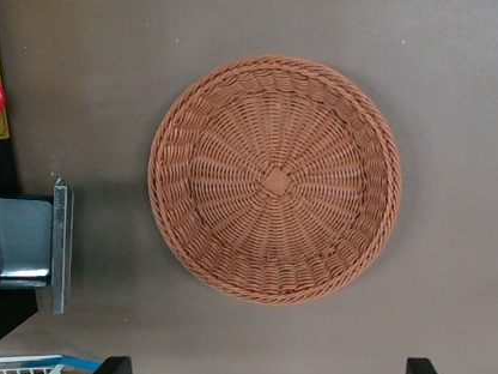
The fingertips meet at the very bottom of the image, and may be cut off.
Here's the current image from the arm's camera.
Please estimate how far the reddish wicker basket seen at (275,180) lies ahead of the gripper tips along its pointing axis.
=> Something like 42 centimeters.
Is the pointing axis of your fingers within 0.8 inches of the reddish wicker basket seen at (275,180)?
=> No.
